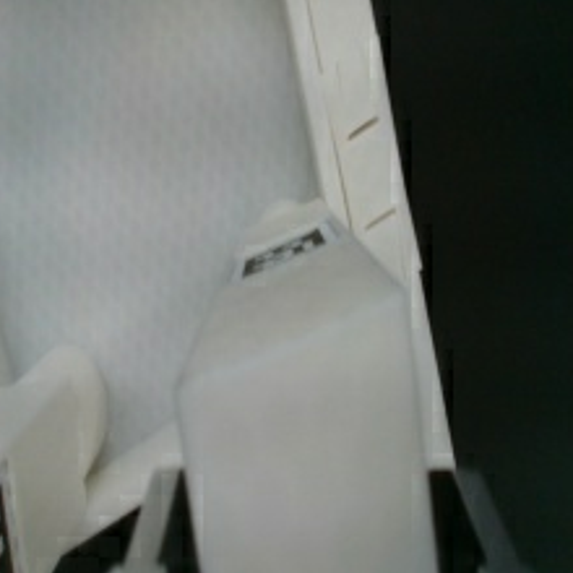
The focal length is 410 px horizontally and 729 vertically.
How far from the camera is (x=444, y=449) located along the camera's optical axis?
0.522 feet

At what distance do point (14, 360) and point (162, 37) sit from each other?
0.106 m

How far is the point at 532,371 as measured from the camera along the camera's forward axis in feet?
0.608

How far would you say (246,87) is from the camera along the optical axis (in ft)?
0.565

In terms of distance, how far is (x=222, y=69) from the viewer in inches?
6.76

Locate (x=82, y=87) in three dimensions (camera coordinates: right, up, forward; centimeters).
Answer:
(-8.5, 4.7, 17.3)

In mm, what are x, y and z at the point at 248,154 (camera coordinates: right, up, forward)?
(-16, 32, 175)

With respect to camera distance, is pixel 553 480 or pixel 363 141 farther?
pixel 553 480

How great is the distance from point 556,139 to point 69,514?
212 mm

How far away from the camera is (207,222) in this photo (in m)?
0.179

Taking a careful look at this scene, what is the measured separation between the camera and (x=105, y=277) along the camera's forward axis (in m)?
0.182

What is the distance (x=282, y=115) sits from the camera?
0.568 feet

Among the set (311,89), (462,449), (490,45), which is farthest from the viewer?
(462,449)

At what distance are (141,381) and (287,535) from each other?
13.4cm

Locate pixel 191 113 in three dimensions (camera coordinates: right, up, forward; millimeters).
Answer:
(-40, 41, 174)

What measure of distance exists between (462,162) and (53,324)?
0.600 ft

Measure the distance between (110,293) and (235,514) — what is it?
13.4cm

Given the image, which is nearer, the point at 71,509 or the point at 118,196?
the point at 71,509

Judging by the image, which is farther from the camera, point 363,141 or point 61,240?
point 61,240

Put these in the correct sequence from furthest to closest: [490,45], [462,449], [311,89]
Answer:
[462,449], [490,45], [311,89]

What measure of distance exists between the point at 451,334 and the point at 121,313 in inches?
5.81

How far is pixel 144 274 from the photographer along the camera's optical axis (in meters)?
0.182

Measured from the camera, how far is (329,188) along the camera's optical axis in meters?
0.151
